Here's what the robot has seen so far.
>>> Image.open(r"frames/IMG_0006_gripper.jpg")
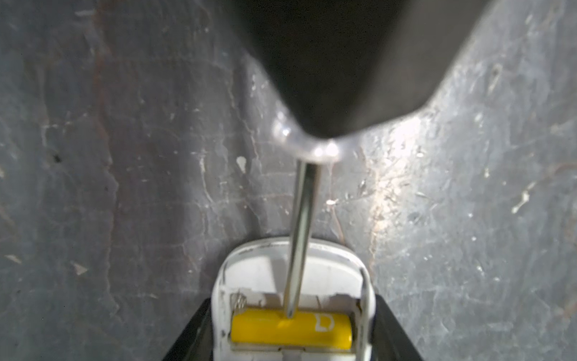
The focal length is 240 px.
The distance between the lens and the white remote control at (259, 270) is 8.0 cm.
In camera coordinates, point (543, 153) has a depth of 8.3 cm.
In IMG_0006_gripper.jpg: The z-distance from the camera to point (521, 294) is 9.9 cm.
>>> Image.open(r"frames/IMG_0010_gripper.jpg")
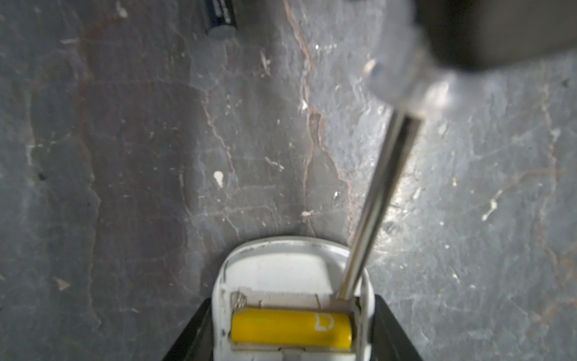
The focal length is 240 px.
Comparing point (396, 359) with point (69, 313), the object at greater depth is point (69, 313).
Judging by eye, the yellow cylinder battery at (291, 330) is 8.3 cm from the camera.
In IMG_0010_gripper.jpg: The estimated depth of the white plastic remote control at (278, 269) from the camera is 8.0 cm.
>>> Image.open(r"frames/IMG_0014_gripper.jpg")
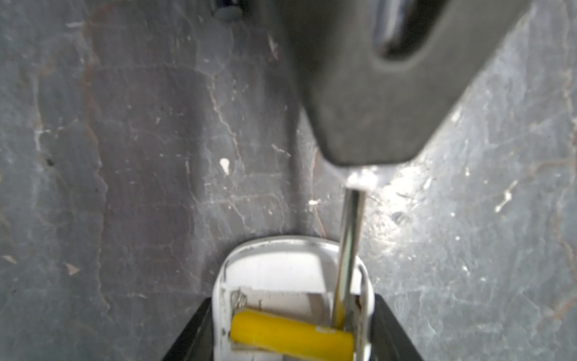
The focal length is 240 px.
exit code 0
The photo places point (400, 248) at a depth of 9.4 cm.
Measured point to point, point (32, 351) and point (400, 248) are 16.4 cm apart.
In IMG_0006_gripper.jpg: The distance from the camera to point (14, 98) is 7.9 cm.
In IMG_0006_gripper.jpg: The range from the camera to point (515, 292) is 9.8 cm.
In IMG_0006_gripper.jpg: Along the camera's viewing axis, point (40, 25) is 7.3 cm out.
